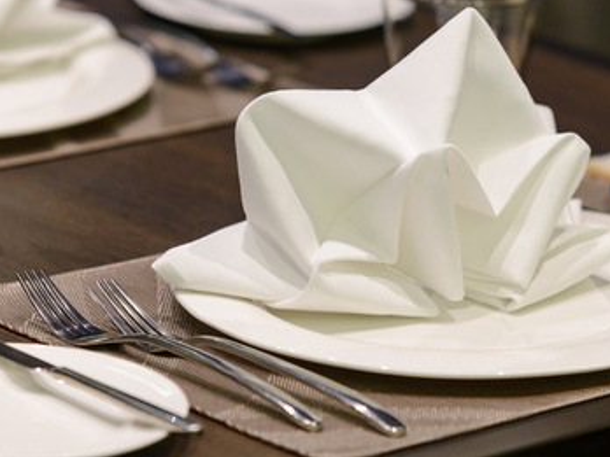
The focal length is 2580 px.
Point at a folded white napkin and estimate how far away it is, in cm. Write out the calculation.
Location: (404, 191)
Edge pixels: (155, 265), (586, 160)
Size in the image = √((586 − 155)² + (265 − 160)²) = 444 px
Physical size ≈ 21.5 cm
Distance from the camera = focal length × physical size / size in the image = 2580 × 21.5 / 444 = 124.9 cm
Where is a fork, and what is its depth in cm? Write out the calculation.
Location: (260, 359)
Edge pixels: (99, 286), (404, 426)
Size in the image = √((404 − 99)² + (426 − 286)²) = 336 px
Physical size ≈ 15.0 cm
Distance from the camera = focal length × physical size / size in the image = 2580 × 15.0 / 336 = 115.2 cm
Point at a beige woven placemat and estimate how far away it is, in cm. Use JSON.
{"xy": [430, 396], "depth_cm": 117.4}
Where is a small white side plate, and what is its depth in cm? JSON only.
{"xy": [2, 407], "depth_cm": 112.5}
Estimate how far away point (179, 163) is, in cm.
151.2
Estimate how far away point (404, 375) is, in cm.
118.5
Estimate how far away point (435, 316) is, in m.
1.243
